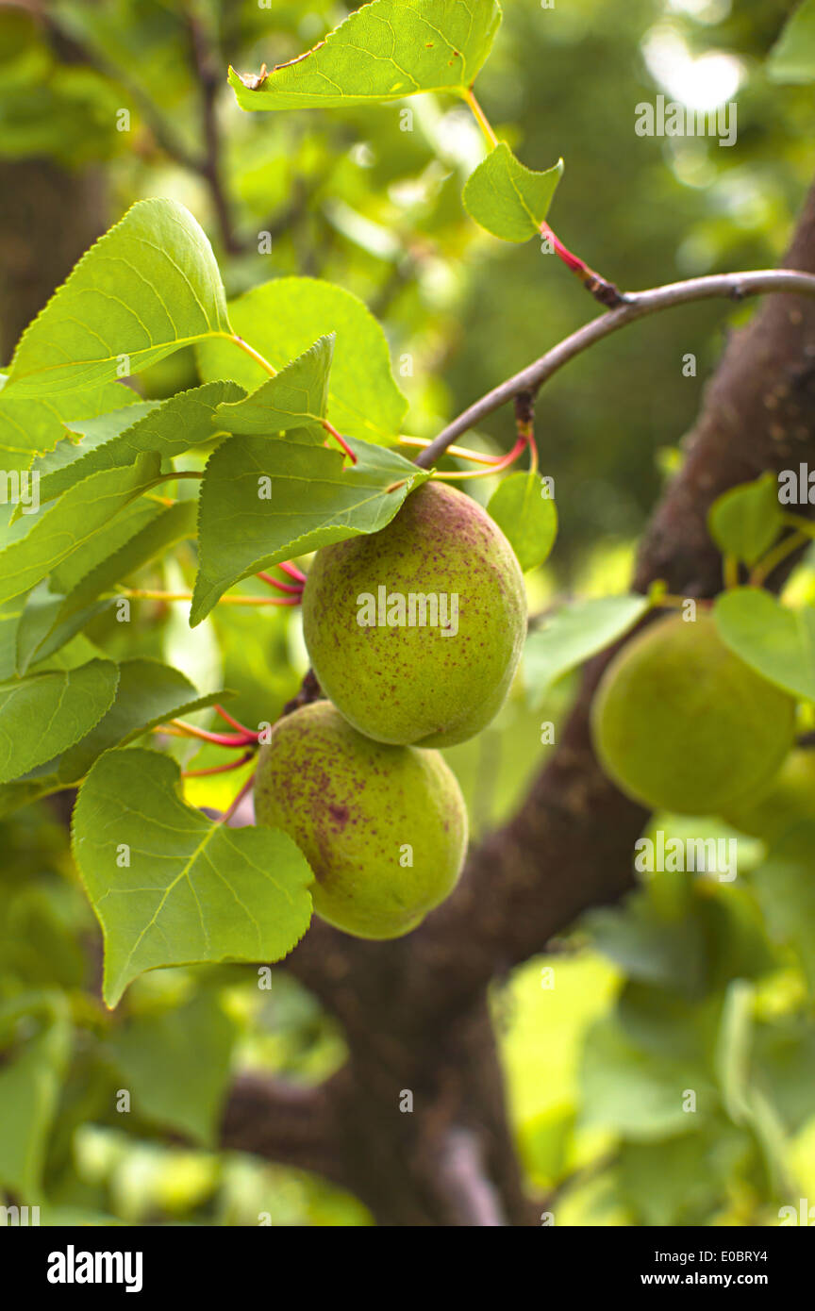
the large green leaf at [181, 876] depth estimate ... 27 cm
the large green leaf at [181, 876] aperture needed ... 5 cm
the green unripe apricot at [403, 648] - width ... 4 cm
